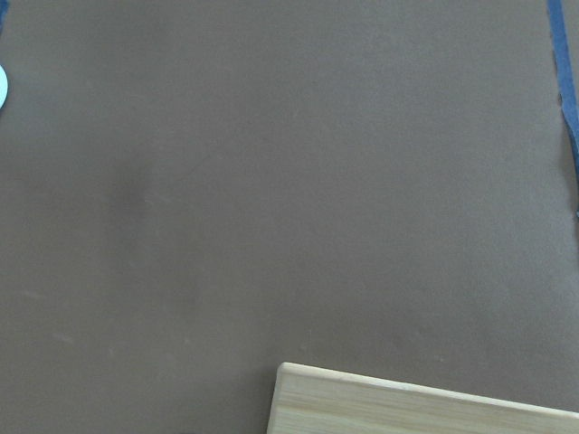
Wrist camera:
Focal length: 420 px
**Question:** What depth does the camera see point 439,317 at?
**Answer:** 9.3 inches

**Question:** I'm wondering how far point 127,156 is from point 439,317.
**Answer:** 8.5 inches

**Question:** For this image, determine the depth of point 450,54.
**Answer:** 11.1 inches

**Question:** Tell me the distance from the viewpoint to point 280,101.
**Answer:** 10.9 inches

**Question:** Tell me how far into the scene point 267,315 sits, measured from the camera.
**Answer:** 9.5 inches

**Question:** Could you tell me how far apart point 150,258 and point 408,256 really are?
**Answer:** 6.1 inches

**Question:** distance from camera to point 408,256?
**Answer:** 9.7 inches

**Question:** Checking: how far is point 150,258 from my camera right now?
**Answer:** 9.9 inches

